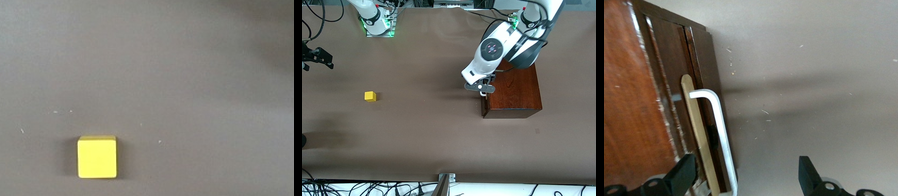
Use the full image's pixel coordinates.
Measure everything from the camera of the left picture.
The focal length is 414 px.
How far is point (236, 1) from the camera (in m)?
0.56
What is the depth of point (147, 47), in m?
0.57
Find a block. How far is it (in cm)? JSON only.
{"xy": [98, 157], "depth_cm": 53.5}
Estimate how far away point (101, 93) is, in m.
0.57
